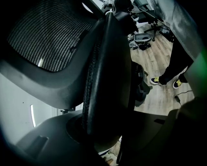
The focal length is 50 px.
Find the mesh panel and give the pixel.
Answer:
(48, 35)

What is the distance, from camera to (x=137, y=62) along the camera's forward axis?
91.6 centimetres

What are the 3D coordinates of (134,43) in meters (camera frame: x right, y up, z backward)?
(0.792, 1.024, -0.925)

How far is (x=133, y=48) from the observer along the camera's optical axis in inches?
39.57

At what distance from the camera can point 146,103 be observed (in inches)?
26.33

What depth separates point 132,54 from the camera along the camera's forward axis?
3.379 feet

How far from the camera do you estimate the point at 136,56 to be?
3.077 ft

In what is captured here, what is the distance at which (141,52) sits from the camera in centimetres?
84.8

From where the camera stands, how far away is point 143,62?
2.625 feet

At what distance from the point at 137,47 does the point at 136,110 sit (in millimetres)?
1436

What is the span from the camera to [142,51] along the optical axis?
0.830 meters

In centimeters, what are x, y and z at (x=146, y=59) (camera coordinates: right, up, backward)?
(89.5, 48.8, -75.2)
